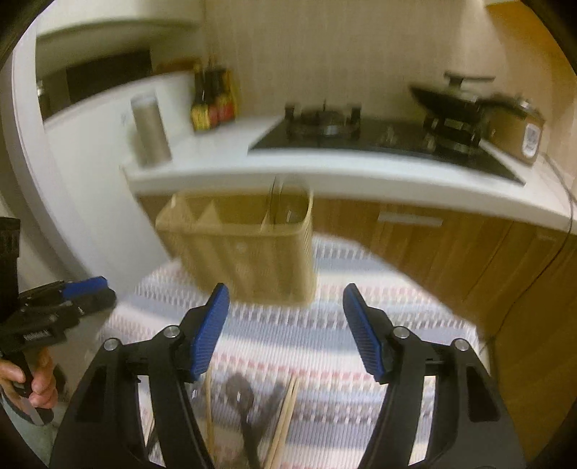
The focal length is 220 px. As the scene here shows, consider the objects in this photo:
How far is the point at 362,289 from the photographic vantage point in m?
0.298

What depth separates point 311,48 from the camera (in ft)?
2.029

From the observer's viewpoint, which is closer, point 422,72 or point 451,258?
point 451,258

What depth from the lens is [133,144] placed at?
0.473 metres

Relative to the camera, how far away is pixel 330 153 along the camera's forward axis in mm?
411

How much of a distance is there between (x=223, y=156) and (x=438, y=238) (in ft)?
1.666

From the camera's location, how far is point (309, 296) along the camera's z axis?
284 mm

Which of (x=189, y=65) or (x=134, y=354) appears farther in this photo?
(x=189, y=65)

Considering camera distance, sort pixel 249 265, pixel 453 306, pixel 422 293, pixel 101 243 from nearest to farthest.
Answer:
pixel 249 265 < pixel 422 293 < pixel 101 243 < pixel 453 306

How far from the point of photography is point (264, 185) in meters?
0.400

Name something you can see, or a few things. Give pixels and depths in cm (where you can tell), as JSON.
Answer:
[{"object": "gas hob", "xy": [361, 134], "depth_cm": 50.1}, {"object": "tall canister", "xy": [150, 134], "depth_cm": 42.0}, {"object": "pan", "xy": [447, 101], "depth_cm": 37.0}, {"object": "rice cooker", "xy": [516, 126]}, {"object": "white counter", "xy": [325, 177], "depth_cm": 36.3}, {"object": "spoon", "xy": [273, 201], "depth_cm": 24.3}]

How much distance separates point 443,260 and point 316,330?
0.385 m

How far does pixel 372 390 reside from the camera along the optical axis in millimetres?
193

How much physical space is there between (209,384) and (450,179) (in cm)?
49.7

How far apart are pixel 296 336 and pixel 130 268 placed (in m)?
0.528

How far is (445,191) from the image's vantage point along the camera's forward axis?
1.035 feet

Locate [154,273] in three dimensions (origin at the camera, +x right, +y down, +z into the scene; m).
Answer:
(-0.258, 0.077, 0.374)

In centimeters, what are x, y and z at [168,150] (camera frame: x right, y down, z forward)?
(-30.1, -21.3, 48.1)
